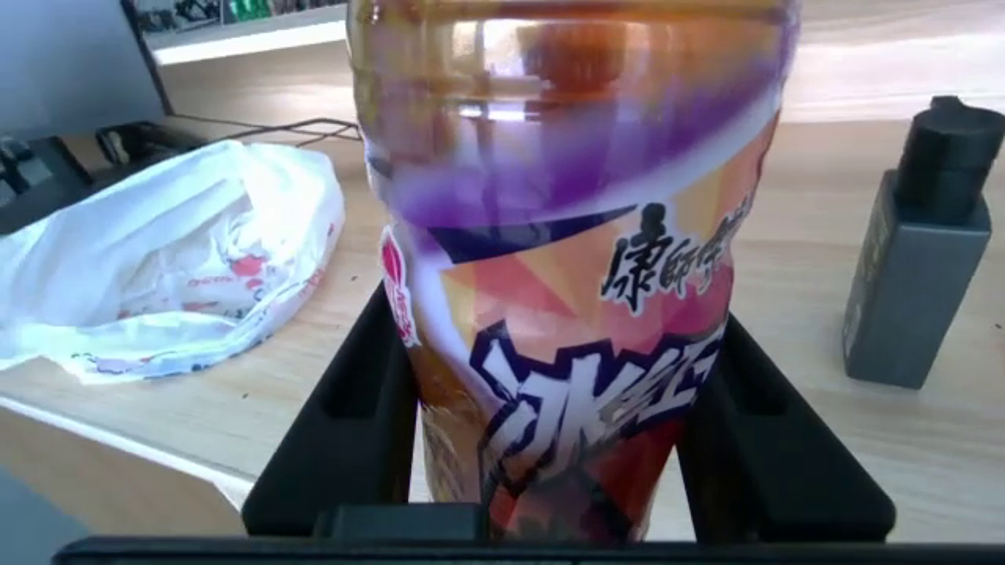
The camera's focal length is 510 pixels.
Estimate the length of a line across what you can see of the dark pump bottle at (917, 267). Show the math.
True size ≈ 14.3 cm
Edge pixels: (883, 382), (967, 105)
Apparent size = √((967 − 883)² + (382 − 105)²) = 289 px
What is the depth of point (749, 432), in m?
0.077
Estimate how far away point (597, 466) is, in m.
0.086
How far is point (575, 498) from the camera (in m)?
0.090
